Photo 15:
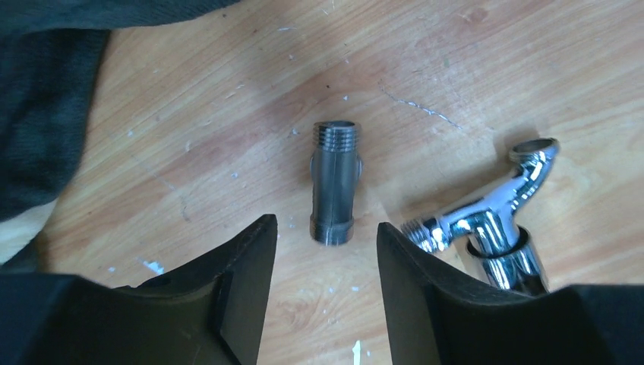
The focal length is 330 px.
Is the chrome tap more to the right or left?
right
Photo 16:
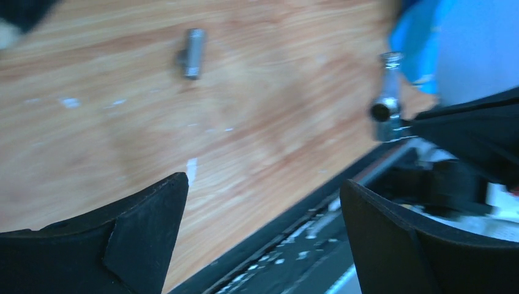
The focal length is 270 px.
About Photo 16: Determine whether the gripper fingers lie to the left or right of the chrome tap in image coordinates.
left
